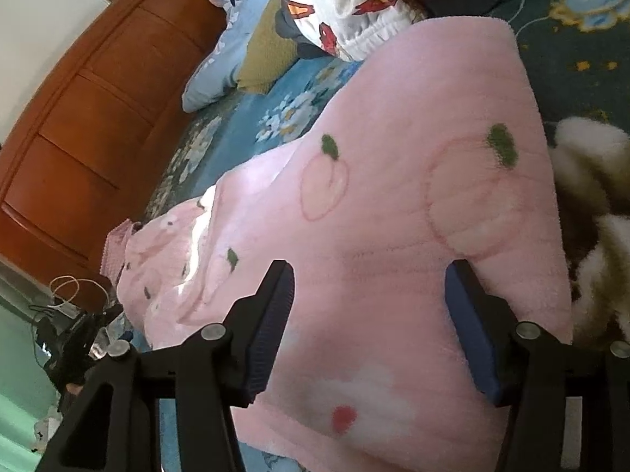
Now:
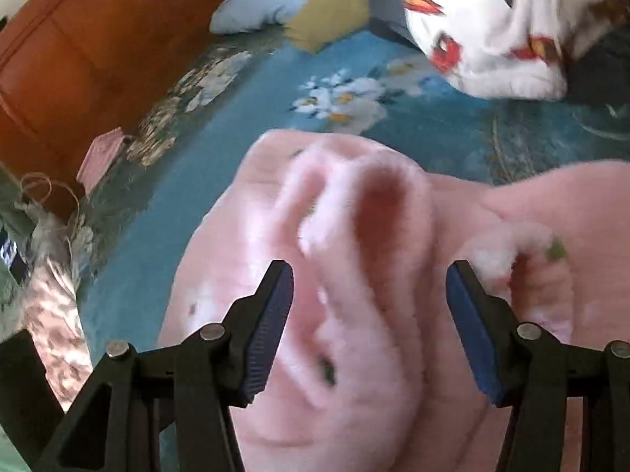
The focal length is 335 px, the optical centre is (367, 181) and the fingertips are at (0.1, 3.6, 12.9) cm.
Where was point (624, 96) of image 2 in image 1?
[490, 2]
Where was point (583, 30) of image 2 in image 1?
out of view
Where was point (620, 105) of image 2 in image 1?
[490, 11]
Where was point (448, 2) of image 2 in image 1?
[312, 0]
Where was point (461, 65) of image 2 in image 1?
[338, 39]
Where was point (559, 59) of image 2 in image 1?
out of view
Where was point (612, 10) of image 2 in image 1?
out of view
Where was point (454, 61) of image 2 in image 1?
[333, 40]
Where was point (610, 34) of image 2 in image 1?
out of view
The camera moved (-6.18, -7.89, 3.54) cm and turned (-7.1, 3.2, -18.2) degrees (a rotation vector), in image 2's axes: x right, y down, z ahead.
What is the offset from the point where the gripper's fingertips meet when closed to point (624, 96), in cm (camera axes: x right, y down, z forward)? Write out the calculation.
In image 1: (490, 2)
Lens distortion: large, but it has little effect on this depth
Corrected for the turn = (490, 2) rotated by (7.1, -3.2, 18.2) degrees = (535, -1)
Disparity in y = -1 - 96 = -97 px
Pixels from centre = -1 - 181 = -182 px
Depth = (focal length * move down - pixels from centre * move ahead) / disparity = (335 * (-7.89) - (-182) * 3.54) / (-97) = (-2643.15 - (-644.28)) / (-97) = -1998.87 / (-97) = 20.6 cm
Right of the camera ≈ 21.0 cm
Down from the camera ≈ -6.9 cm
Offset = (right, down, depth) - fingertips = (21.0, -6.9, 20.6) - (0.1, 3.6, 12.9) = (20.9, -10.5, 7.7) cm
Is that point where the fingertips would close? no
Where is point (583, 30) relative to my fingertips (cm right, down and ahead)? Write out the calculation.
In image 1: out of view, so can't triangulate
Estimated depth ≈ 17.8 cm
Right of the camera ≈ 14.9 cm
Down from the camera ≈ -10.4 cm
Offset = (right, down, depth) - fingertips = (14.9, -10.4, 17.8) - (0.1, 3.6, 12.9) = (14.8, -14.0, 4.9) cm
Is that point where the fingertips would close? no
